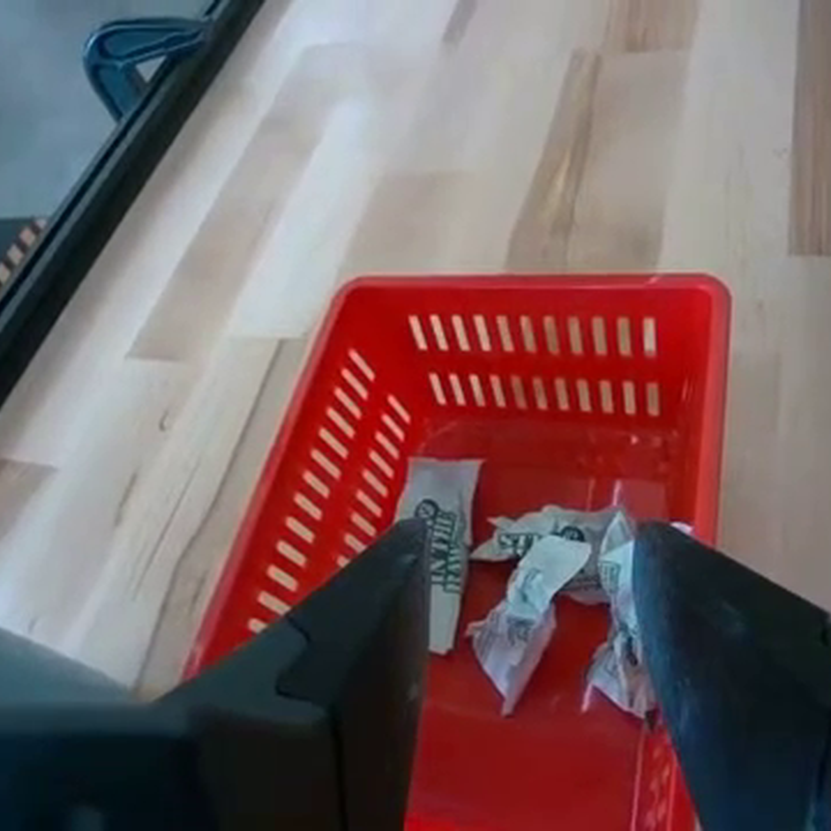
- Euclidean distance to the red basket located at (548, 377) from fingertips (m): 0.128
